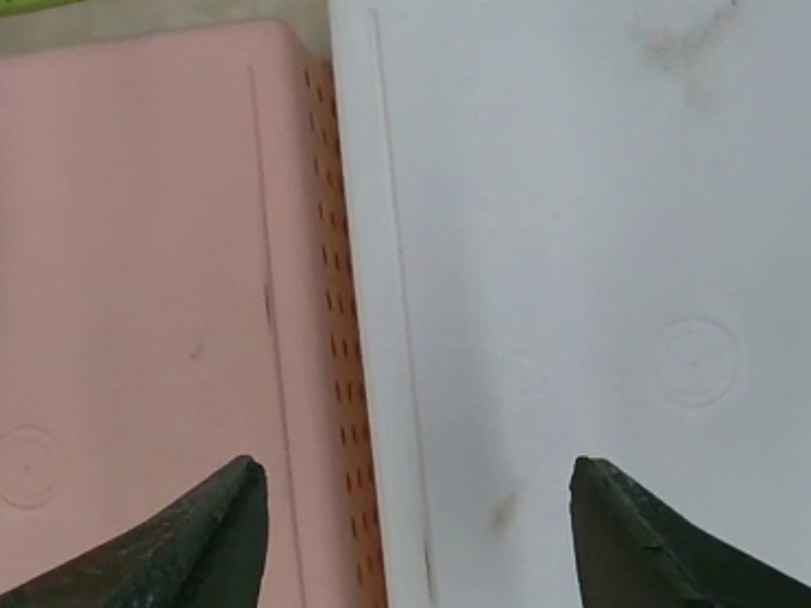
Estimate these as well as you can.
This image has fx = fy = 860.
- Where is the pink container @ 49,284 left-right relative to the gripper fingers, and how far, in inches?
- left: 4.7 inches
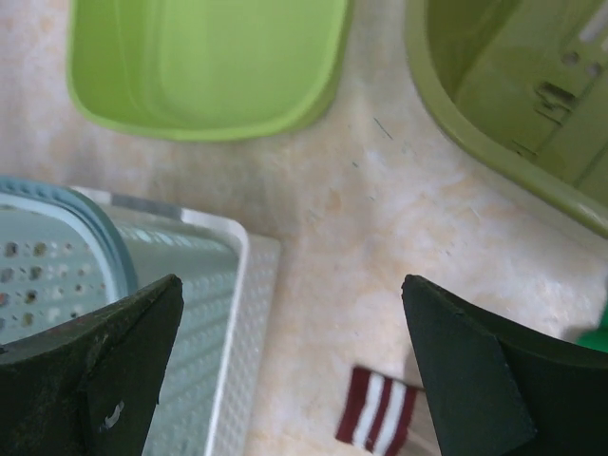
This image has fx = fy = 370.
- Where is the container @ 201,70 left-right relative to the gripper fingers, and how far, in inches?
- left: 4.1 inches
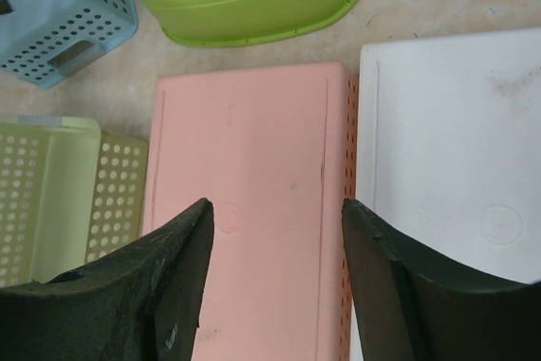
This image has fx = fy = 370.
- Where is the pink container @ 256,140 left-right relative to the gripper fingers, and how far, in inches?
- left: 0.9 inches
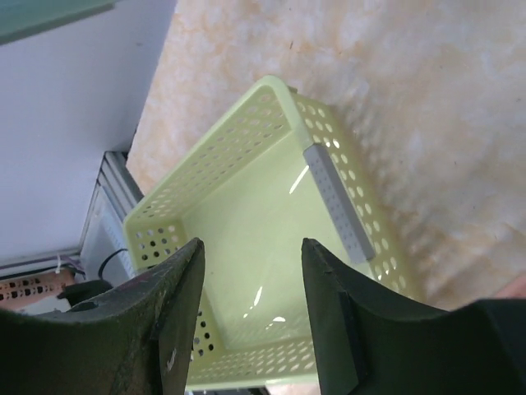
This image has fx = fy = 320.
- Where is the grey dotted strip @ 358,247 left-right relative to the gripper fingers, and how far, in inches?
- right: 2.4 inches
